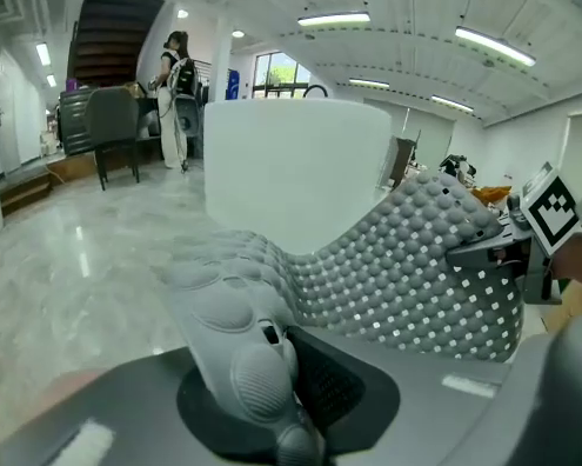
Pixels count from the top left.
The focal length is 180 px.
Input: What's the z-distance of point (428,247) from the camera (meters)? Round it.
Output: 0.24
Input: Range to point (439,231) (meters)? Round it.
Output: 0.23
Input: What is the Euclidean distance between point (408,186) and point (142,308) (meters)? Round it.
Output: 0.69
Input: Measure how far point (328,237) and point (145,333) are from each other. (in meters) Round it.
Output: 0.61
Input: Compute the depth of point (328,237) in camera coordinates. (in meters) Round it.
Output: 0.59
